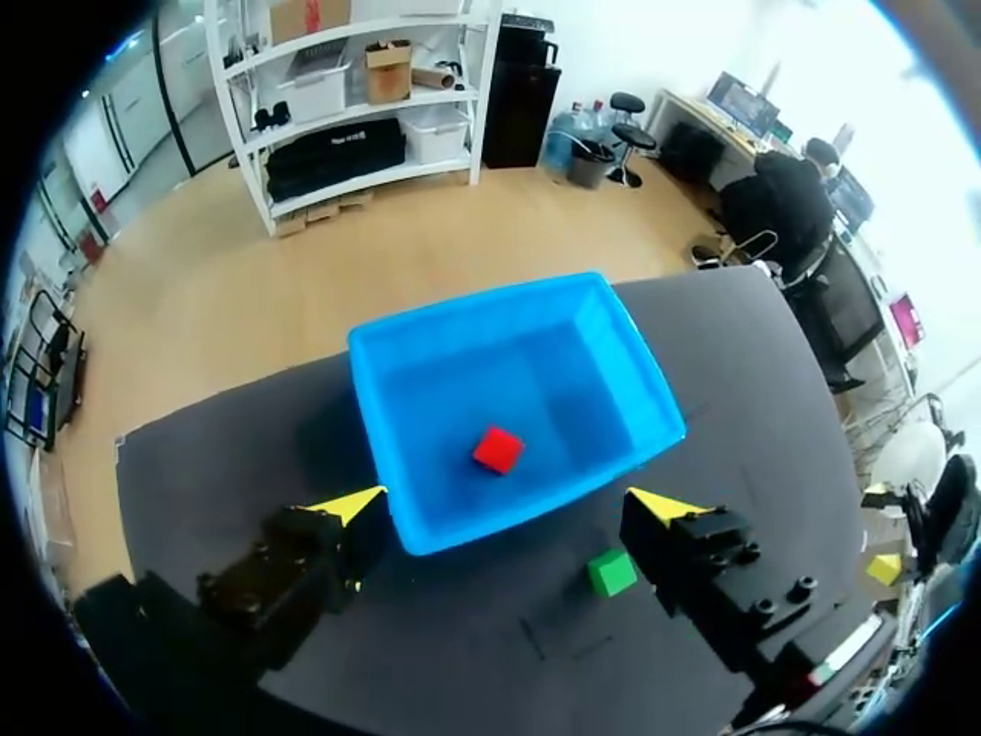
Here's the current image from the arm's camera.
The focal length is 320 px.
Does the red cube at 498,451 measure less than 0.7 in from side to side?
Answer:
No.
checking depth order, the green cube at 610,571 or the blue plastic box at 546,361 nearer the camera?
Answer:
Pretty sure it's the green cube.
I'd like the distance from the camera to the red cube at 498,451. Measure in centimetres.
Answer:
Depth: 23.9 cm.
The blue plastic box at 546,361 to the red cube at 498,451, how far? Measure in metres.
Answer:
0.112 m or so.
